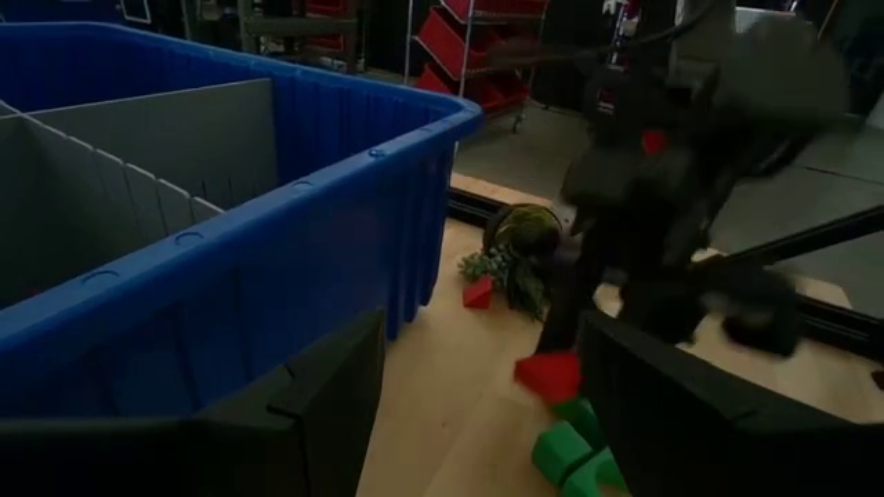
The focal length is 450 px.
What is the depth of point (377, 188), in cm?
28.0
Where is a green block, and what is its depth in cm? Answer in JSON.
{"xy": [562, 450], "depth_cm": 33.0}
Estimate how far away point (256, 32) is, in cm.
305.6
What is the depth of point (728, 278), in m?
0.234
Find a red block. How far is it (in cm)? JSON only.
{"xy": [547, 372], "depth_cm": 28.6}
